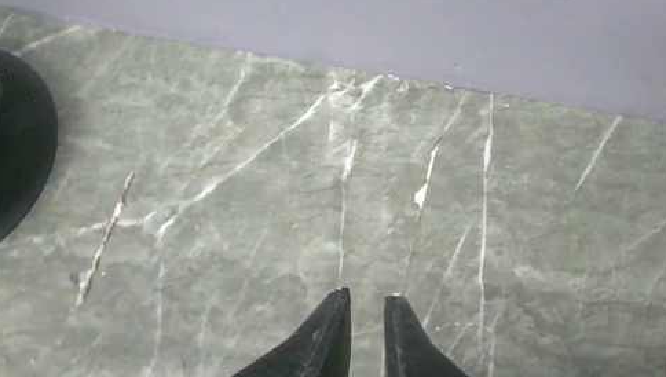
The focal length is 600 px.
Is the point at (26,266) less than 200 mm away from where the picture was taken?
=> no
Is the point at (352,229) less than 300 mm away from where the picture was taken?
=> no
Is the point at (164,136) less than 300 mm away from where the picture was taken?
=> no
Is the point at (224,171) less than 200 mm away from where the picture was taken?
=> no
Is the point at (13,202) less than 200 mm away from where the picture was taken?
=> no
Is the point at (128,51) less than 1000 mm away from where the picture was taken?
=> yes
